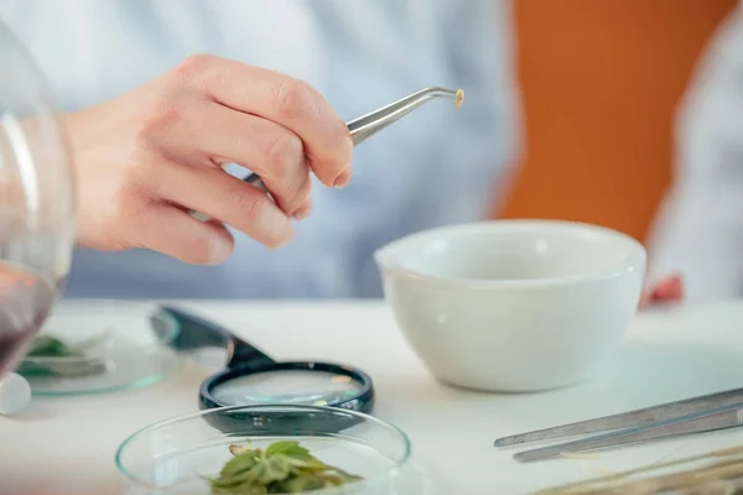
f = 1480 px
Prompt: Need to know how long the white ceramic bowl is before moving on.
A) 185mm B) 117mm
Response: B

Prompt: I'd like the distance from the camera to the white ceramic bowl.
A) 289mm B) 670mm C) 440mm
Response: B

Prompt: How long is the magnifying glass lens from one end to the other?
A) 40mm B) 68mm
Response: B

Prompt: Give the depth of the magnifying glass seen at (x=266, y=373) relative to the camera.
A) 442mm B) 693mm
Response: B

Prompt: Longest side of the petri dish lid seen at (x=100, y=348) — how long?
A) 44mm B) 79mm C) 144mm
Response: B

